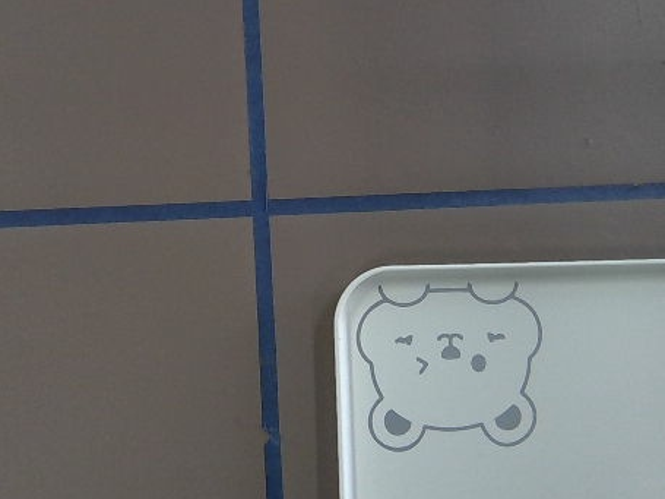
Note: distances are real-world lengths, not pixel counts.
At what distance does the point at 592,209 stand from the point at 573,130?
51mm

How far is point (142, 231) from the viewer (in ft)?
1.304

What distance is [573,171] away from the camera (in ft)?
1.426

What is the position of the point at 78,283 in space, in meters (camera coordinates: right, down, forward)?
(-0.150, 0.020, 0.391)

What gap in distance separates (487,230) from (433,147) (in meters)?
0.061

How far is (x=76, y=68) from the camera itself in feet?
1.301

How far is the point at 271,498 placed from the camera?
1.312 feet

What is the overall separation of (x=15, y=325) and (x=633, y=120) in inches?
15.66

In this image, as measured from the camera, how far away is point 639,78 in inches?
17.45

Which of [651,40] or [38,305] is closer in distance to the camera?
[38,305]

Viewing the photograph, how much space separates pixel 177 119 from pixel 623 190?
279 mm

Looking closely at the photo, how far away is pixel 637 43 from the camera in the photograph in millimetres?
444

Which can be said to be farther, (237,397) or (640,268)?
(640,268)

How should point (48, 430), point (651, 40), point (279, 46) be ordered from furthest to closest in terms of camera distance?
point (651, 40), point (279, 46), point (48, 430)

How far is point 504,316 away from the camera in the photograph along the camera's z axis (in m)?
0.423

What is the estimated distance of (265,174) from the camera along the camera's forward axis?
40.9cm

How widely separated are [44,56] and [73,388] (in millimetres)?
198

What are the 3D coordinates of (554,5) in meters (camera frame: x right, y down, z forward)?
(0.139, -0.153, 0.438)

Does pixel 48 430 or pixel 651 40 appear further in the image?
pixel 651 40

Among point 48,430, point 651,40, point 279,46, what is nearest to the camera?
point 48,430

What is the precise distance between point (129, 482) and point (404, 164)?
0.820 feet

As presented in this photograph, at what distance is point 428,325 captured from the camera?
0.415m

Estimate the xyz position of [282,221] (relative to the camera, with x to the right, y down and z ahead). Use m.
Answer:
(-0.030, -0.017, 0.409)
